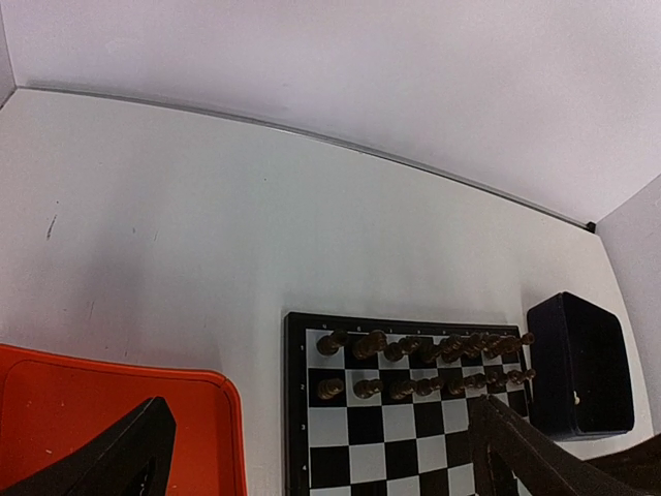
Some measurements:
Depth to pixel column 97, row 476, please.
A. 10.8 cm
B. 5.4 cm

B.

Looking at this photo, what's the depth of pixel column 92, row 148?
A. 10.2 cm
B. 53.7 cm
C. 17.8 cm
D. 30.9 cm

D.

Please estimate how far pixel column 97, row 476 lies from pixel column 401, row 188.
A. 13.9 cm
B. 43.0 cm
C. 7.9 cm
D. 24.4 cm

B.

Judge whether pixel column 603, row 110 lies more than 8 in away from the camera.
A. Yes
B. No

A.

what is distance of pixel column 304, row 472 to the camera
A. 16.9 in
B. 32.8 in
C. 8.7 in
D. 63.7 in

C.

